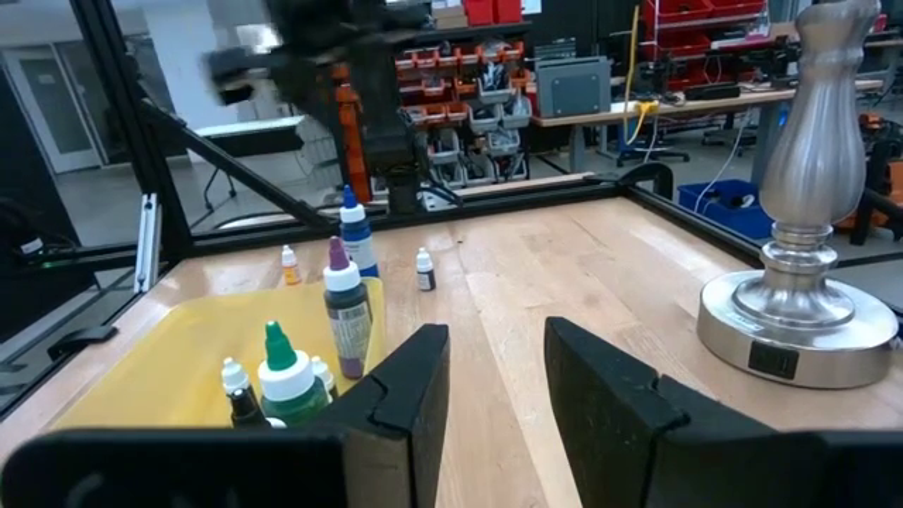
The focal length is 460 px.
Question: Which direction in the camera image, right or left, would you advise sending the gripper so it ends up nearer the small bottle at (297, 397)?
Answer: left

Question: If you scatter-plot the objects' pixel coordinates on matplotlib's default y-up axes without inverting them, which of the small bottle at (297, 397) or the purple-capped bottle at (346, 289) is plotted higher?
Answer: the small bottle

